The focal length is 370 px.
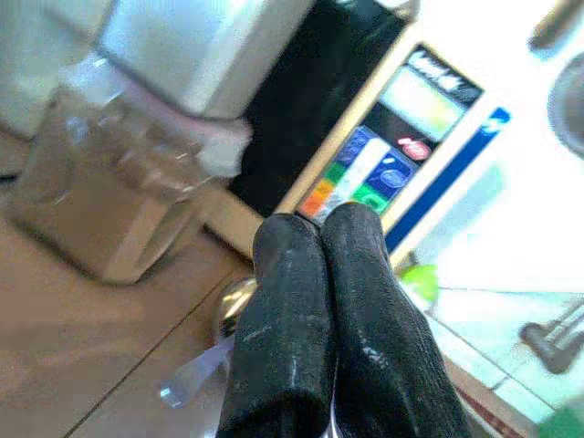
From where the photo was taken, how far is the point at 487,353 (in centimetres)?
54.1

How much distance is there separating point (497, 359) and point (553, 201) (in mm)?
245

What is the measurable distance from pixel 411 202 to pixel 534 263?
27.3cm

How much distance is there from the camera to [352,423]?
60 millimetres

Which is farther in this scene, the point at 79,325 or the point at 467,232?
the point at 467,232

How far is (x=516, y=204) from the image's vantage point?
1.567 ft

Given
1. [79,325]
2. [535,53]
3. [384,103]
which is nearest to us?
[79,325]

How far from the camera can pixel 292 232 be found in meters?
0.084

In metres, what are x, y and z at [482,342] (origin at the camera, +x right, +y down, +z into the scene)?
(0.279, 0.182, 0.538)

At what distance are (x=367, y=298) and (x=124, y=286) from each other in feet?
0.871

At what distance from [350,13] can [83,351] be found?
32.2 cm

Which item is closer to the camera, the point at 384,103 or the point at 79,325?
the point at 79,325

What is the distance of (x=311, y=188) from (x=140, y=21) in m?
0.200

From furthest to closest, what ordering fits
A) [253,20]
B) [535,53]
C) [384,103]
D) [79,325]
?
1. [535,53]
2. [384,103]
3. [79,325]
4. [253,20]

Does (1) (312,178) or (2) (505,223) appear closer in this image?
(1) (312,178)

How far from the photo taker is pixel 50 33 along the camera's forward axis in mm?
313

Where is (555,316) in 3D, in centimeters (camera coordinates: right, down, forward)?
(35.7, 13.2, 49.5)

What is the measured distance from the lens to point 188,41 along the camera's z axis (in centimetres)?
20.6

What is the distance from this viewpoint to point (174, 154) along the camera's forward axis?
0.236m

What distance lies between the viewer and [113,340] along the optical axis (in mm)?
244

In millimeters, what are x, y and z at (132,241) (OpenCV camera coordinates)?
(-112, 15, 256)

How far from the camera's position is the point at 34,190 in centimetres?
25.7

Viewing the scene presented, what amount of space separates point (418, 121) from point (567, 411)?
49.1 centimetres
